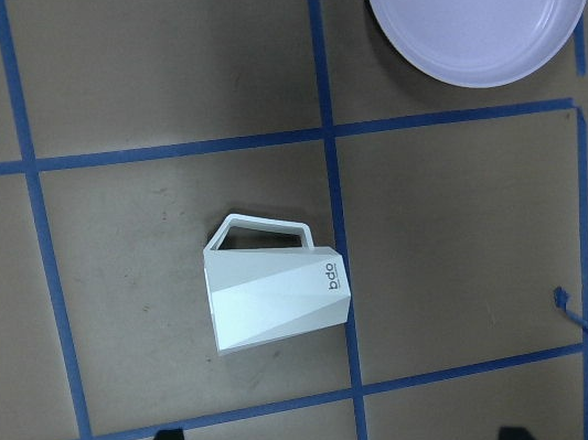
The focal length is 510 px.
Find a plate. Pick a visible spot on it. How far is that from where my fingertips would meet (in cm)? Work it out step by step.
Where the fingertips would meet: pixel (343, 434), depth ≈ 16.0 cm
Plate: pixel (469, 34), depth ≈ 43.4 cm
Forward = object depth − fingertip depth = 43.4 − 16.0 = 27.4 cm
Right of the fingertips ≈ 12.7 cm
Down from the fingertips ≈ -24.1 cm
Total distance = √(forward² + right² + down²) = √(27.4² + 12.7² + (-24.1)²) = 38.6 cm
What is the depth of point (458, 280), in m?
0.47
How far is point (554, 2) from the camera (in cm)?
44.0
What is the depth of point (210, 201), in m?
0.42
